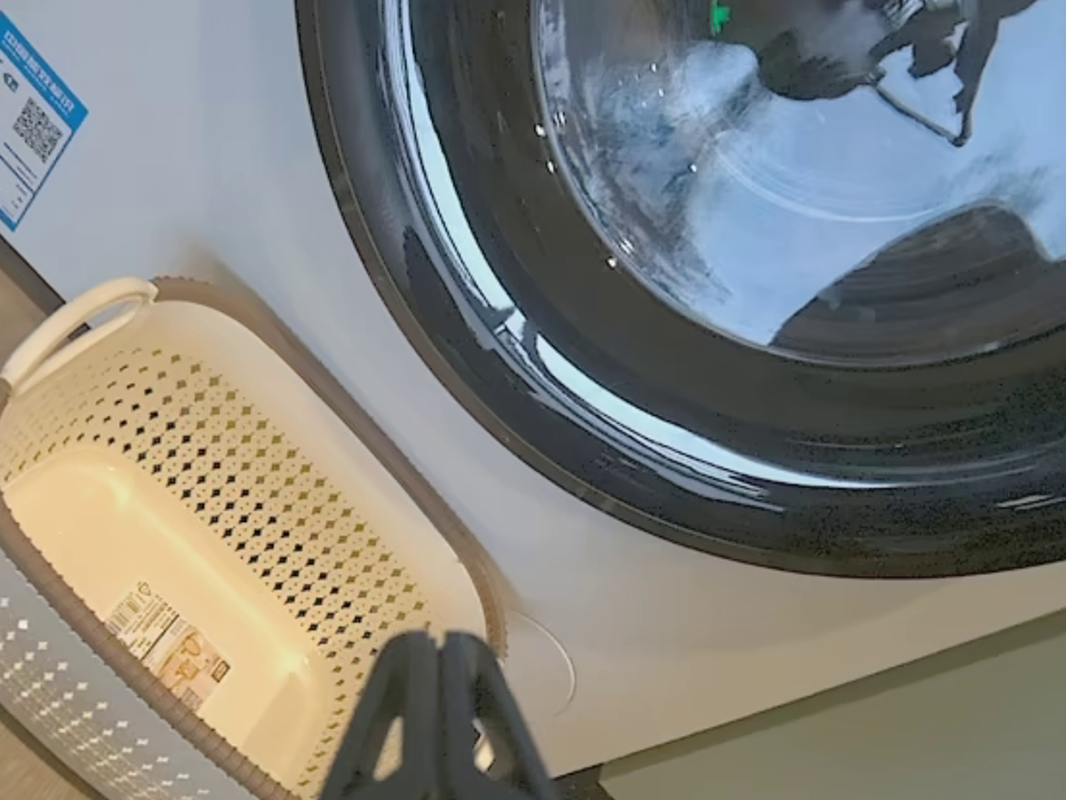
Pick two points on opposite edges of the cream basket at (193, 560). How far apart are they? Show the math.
True size: about 24.9 cm
Opposite edges: (21, 724), (356, 407)
Size in the image = sqrt((356 - 21)^2 + (724 - 407)^2) = 461 px
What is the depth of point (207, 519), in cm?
61.7
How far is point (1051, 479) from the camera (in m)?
0.404
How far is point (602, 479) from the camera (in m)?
0.482
